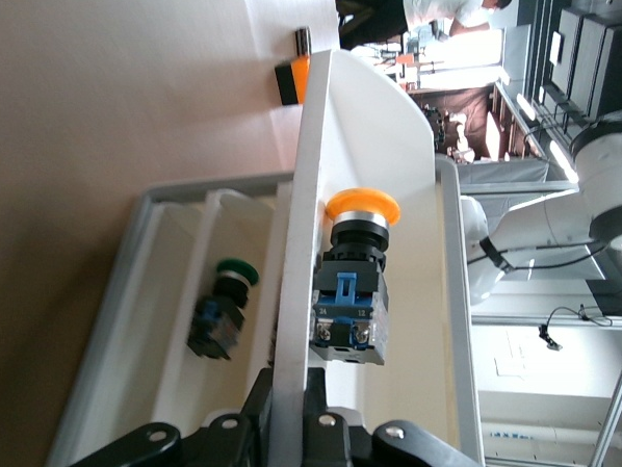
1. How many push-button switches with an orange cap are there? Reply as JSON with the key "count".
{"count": 1}
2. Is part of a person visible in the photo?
Yes, part of a person can be seen near the top of the photo.
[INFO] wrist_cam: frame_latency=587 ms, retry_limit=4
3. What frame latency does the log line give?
The log line gives a frame latency of 587 ms.
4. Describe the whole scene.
A black gripper reaches in from the bottom edge and is at the wall of a pale bin, with push-button switches lying in the compartments. The bin sits beside a plain brownish surface. In the background there is a white robot arm, a person and a workshop with bright lights.
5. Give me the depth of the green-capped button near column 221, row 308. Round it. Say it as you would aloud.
Twelve inches.
